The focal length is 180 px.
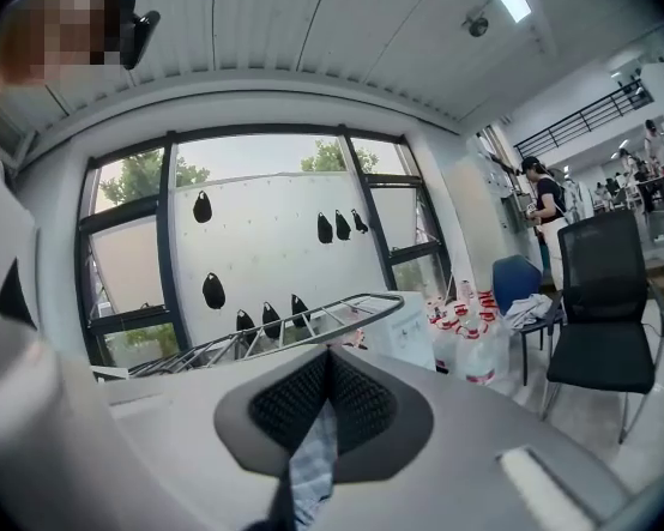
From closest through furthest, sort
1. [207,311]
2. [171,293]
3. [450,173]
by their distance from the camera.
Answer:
[171,293] → [207,311] → [450,173]

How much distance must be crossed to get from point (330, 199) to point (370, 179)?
0.504 metres

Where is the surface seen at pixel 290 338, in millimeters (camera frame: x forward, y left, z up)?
(1319, 314, -560)

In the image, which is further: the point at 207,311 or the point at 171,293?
the point at 207,311

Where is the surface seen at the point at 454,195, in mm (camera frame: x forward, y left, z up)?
(1658, -1329, 740)

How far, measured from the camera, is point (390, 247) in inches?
69.25

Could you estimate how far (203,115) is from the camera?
102.0 centimetres

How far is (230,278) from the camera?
4.020 feet

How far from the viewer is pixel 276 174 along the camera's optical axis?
1.427 meters

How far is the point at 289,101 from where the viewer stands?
119.7cm

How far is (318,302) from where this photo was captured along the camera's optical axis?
142.9cm

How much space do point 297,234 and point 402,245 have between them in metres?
1.097

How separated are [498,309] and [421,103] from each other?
2562 millimetres

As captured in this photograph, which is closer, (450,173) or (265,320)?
(265,320)

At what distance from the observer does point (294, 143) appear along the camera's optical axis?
1.526m

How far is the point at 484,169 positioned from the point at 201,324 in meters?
2.855

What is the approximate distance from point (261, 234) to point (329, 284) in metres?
0.667

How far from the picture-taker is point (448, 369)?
1079 mm

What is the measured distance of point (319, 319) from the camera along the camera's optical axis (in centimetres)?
142.6

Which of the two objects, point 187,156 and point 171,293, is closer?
point 171,293

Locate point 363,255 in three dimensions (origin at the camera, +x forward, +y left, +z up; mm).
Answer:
(1623, -288, 87)

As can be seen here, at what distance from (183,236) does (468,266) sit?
2.655 m

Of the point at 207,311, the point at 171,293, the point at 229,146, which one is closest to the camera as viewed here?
the point at 171,293
